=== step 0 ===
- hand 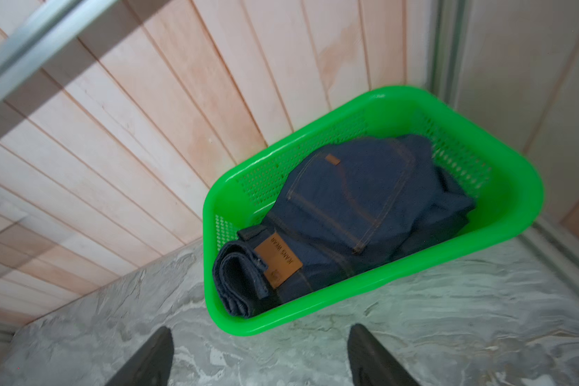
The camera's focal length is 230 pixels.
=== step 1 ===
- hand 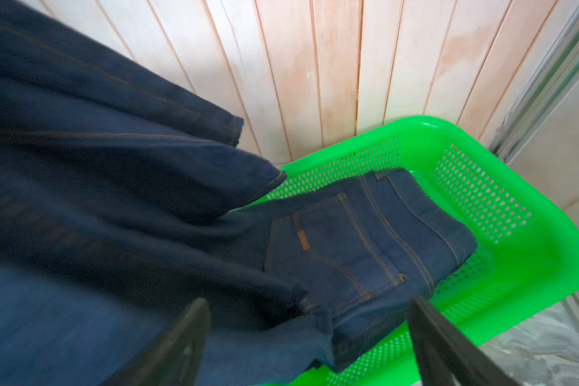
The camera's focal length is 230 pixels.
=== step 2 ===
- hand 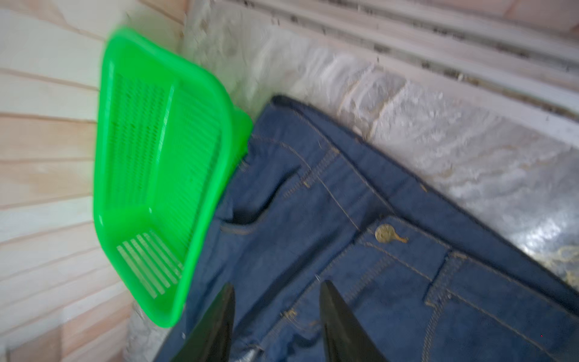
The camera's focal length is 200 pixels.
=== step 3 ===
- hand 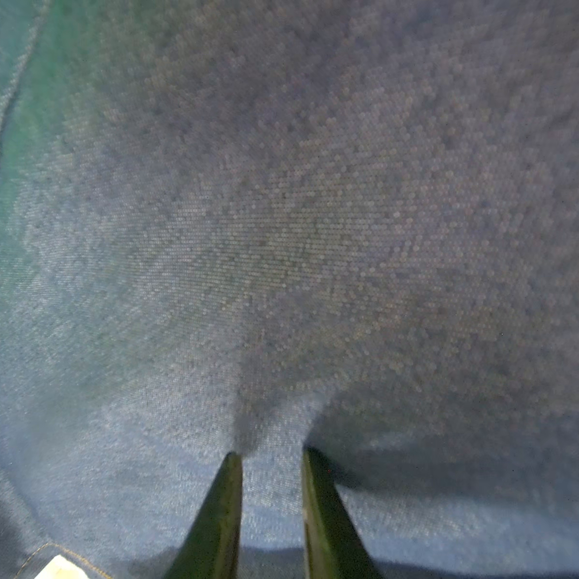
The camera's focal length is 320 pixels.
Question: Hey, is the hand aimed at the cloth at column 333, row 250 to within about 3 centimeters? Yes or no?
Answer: no

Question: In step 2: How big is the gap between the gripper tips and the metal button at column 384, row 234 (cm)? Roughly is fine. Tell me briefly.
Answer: approx 18 centimeters

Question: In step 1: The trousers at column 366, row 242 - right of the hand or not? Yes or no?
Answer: yes

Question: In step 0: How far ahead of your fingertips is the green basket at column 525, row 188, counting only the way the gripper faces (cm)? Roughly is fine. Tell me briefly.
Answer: Something like 13 centimeters.

